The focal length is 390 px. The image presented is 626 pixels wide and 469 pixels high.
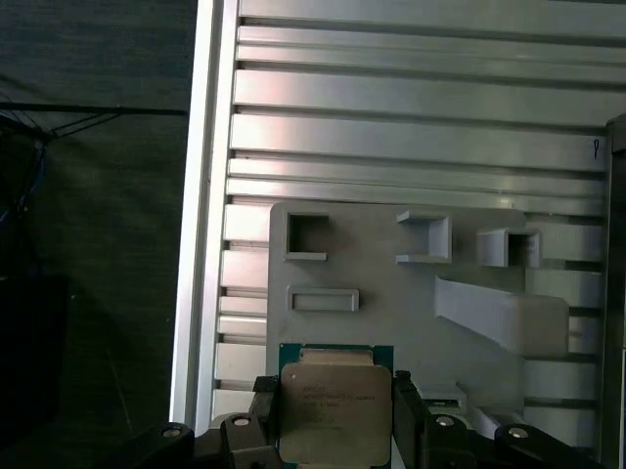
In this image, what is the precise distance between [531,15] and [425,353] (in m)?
0.313

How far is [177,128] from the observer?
122.4cm

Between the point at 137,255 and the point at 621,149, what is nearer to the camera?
the point at 621,149

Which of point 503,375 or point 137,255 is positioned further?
point 137,255

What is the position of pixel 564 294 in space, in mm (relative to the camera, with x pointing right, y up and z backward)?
(220, -49, -333)

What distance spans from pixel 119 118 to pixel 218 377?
1157 millimetres

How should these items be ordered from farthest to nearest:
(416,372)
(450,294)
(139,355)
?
(139,355), (416,372), (450,294)

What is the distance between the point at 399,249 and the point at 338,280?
0.189ft

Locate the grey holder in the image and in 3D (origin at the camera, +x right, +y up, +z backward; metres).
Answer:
(391, 314), at (0.068, -0.064, -0.327)

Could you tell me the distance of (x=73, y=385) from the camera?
1.180 m

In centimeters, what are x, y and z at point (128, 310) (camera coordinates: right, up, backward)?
(-56.3, -22.2, -119.2)

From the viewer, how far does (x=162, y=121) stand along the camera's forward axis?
4.023 ft

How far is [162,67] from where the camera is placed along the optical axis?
1.233 meters

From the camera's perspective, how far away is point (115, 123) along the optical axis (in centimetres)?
122.8

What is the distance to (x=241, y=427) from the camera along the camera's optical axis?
0.347 feet

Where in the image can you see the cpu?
[334,401]

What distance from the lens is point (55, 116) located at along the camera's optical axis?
3.726ft

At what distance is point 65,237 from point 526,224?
1296 millimetres

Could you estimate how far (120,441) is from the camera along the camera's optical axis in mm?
1175
